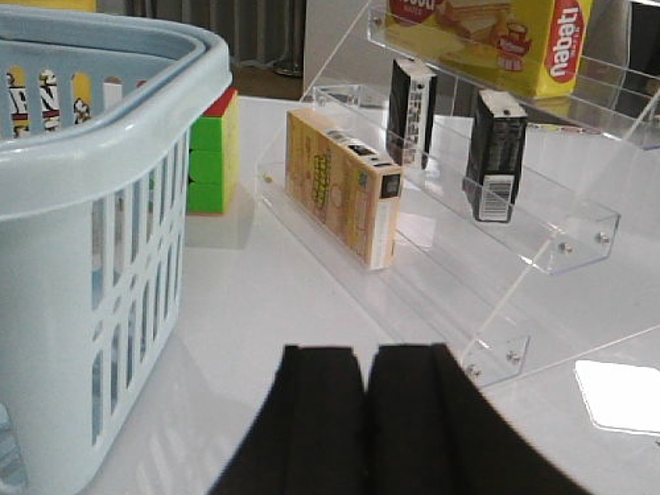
Q: As seen in the photo, which lies farther from the camera: the point at (532,367) or the point at (430,424)?
A: Probably the point at (532,367).
Q: how far is the point at (471,333) from the point at (626,482) in real life
A: Estimated: 13.6 cm.
Q: how far between the point at (302,114) and the point at (532,367)
A: Estimated: 29.2 cm.
Q: What's the difference between how far the point at (302,114) is and how far the point at (159,326) is from the camera?
A: My estimate is 19.6 cm.
Q: So which is further, the point at (626,482) or the point at (471,333)?
A: The point at (471,333), I'd say.
